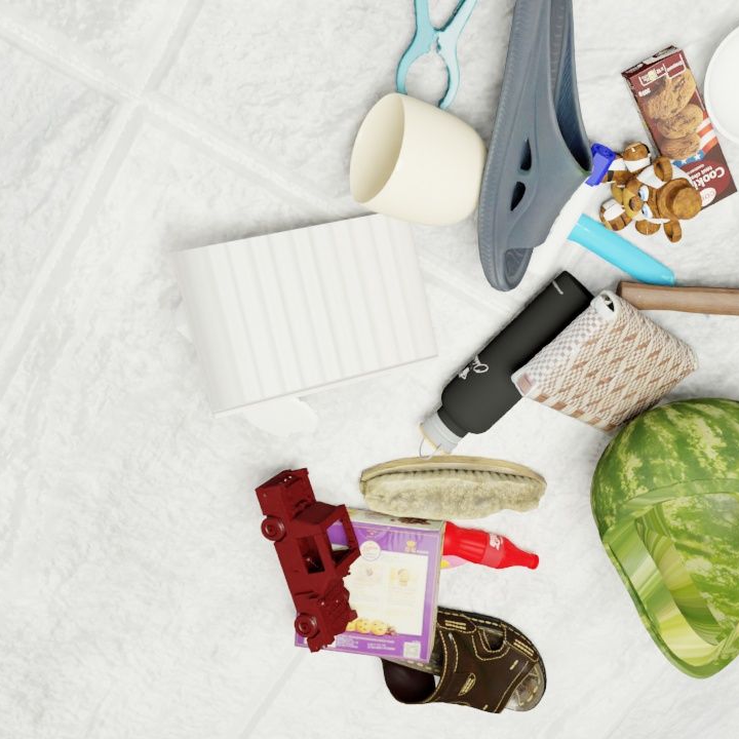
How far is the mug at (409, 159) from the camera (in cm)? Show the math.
Edges: (350, 157), (485, 157)
Real size across the view ≈ 11.6 cm
Size in pixels = 485 − 350 = 135 px
Focal length ≈ 940 px
Depth = focal length × real size ÷ size in pixels = 940 × 11.6 ÷ 135 = 80.8 cm
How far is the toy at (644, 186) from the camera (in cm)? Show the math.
Edges: (611, 165), (696, 215)
Real size across the view ≈ 8.8 cm
Size in pixels = √((696 − 611)² + (215 − 165)²) = 99 px
Depth = focal length × real size ÷ size in pixels = 940 × 8.8 ÷ 99 = 83.6 cm
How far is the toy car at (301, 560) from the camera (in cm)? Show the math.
Edges: (286, 470), (342, 633)
Real size across the view ≈ 16.8 cm
Size in pixels = √((342 − 286)² + (633 − 470)²) = 172 px
Depth = focal length × real size ÷ size in pixels = 940 × 16.8 ÷ 172 = 91.8 cm
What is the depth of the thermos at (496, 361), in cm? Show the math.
Edges: (428, 445), (585, 287)
Real size across the view ≈ 21.6 cm
Size in pixels = √((585 − 428)² + (445 − 287)²) = 223 px
Depth = focal length × real size ÷ size in pixels = 940 × 21.6 ÷ 223 = 91.0 cm
